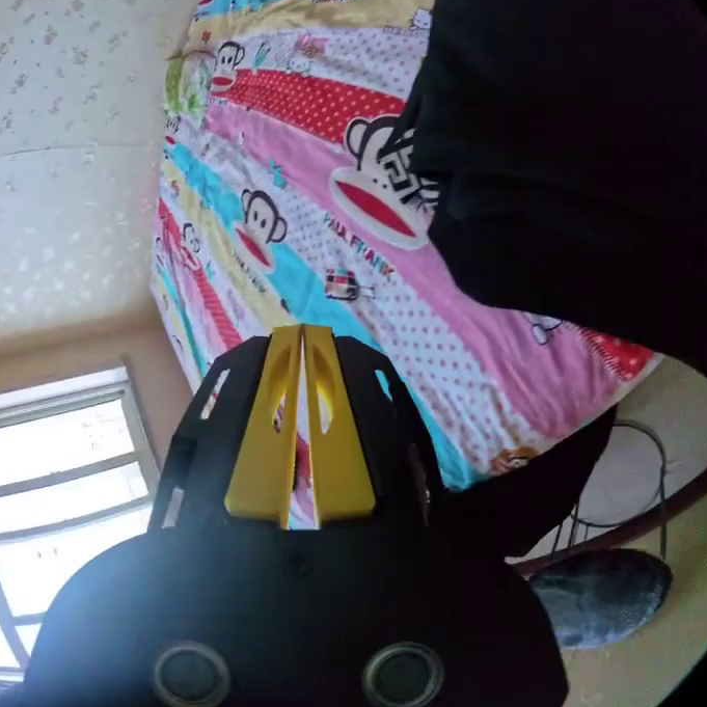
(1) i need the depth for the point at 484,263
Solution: Maybe 21.4 centimetres.
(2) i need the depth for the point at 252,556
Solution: Maybe 4.4 centimetres.
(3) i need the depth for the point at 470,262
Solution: Maybe 22.2 centimetres.
